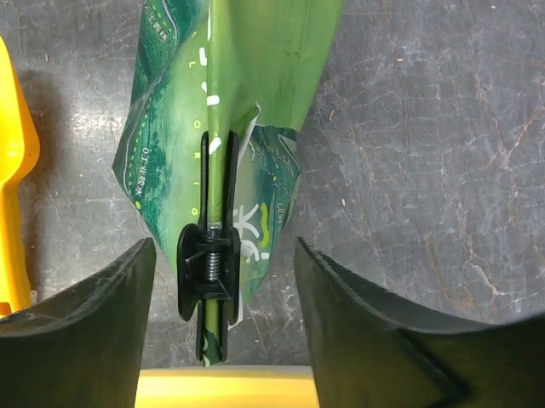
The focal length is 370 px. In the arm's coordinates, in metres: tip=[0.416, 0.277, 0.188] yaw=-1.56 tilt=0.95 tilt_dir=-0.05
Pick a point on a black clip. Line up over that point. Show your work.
Black clip: at (209, 244)
Spot straight below the gripper: (225, 248)
Gap right in the picture ≈ -0.006 m
Gap up in the picture ≈ 0.002 m
Picture right, in the arm's axes = (cos(yaw), sin(yaw)) = (cos(-1.56), sin(-1.56)) = (0.011, -1.000)
Picture up, in the arm's axes = (-sin(yaw), cos(yaw)) = (1.000, 0.011)
Move = gap right × picture right + gap up × picture up = -0.006 × (0.011, -1.000) + 0.002 × (1.000, 0.011) = (0.002, 0.006) m
Goal = tip + move = (0.416, 0.277) + (0.002, 0.006) = (0.418, 0.283) m
Length of the move = √(0.002² + 0.006²) = 0.006 m
Lined up before the move (within 0.02 m)? 0.006 < 0.02, so yes
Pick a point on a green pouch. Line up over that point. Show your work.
Green pouch: at (232, 53)
Spot straight below the gripper: (225, 248)
Gap right in the picture ≈ 0.002 m
Gap up in the picture ≈ 0.070 m
Picture right, in the arm's axes = (cos(yaw), sin(yaw)) = (cos(-1.56), sin(-1.56)) = (0.011, -1.000)
Picture up, in the arm's axes = (-sin(yaw), cos(yaw)) = (1.000, 0.011)
Move = gap right × picture right + gap up × picture up = 0.002 × (0.011, -1.000) + 0.070 × (1.000, 0.011) = (0.070, -0.001) m
Goal = tip + move = (0.416, 0.277) + (0.070, -0.001) = (0.486, 0.276) m
Length of the move = √(0.070² + (-0.001)²) = 0.070 m
Lined up before the move (within 0.02 m)? 0.070 ≥ 0.02, so no
